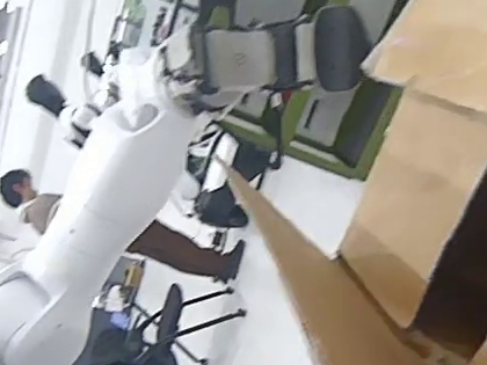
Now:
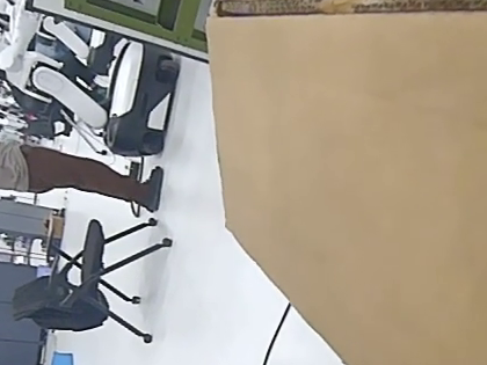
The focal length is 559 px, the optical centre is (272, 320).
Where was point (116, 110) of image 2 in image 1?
[208, 186]
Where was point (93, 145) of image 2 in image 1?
[182, 209]
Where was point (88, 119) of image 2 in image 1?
[181, 188]
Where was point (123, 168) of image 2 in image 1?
[208, 239]
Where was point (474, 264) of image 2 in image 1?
out of view
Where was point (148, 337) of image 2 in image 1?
out of view
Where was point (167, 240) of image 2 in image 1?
[241, 311]
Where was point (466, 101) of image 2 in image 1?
out of view
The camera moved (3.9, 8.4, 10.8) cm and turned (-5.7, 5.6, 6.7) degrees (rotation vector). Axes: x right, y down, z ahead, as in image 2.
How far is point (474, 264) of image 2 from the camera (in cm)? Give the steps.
In image 1: out of view, so can't triangulate
Estimated depth ≈ 13.0 cm
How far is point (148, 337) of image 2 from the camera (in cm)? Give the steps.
In image 1: out of view, so can't triangulate
Estimated depth ≈ 323.0 cm
